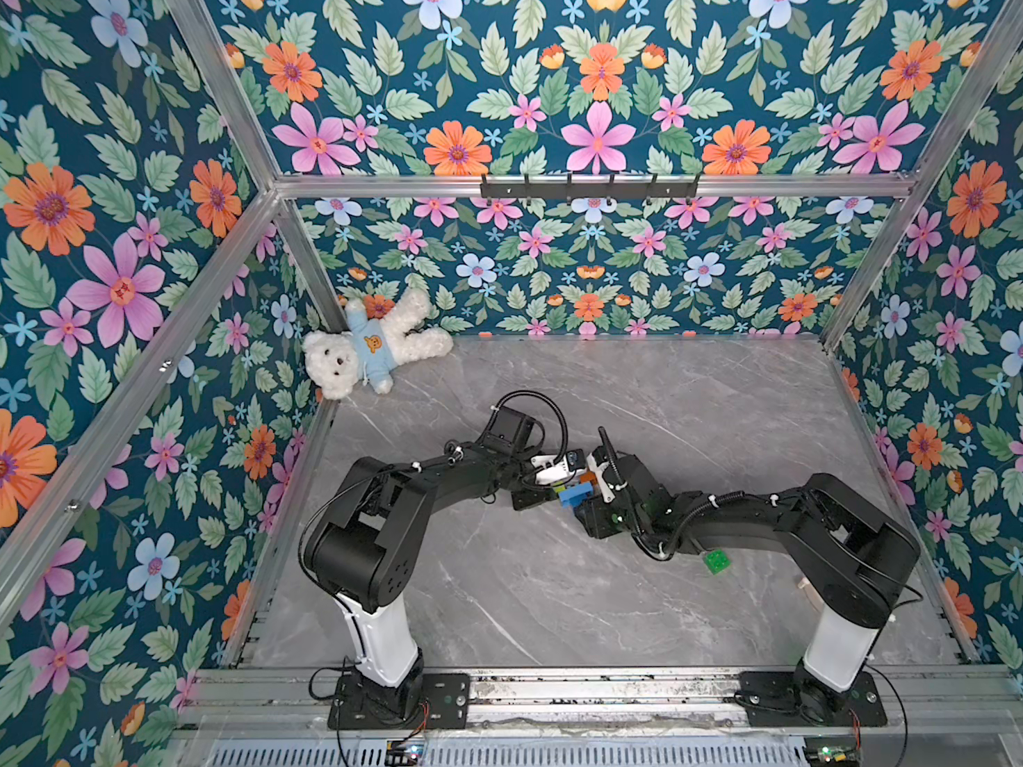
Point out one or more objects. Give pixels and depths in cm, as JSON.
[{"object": "white teddy bear blue shirt", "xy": [367, 353], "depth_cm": 109.6}, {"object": "black hook rail", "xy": [655, 189], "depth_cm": 93.0}]
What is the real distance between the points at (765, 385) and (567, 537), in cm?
56.9
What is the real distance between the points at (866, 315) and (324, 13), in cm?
116.9
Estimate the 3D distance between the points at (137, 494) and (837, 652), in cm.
90.9
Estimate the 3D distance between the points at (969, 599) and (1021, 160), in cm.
70.0
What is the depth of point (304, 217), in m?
1.016
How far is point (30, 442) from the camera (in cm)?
54.6
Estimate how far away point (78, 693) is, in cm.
59.6
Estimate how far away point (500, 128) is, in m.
0.883
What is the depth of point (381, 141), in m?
0.897
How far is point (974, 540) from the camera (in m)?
0.849
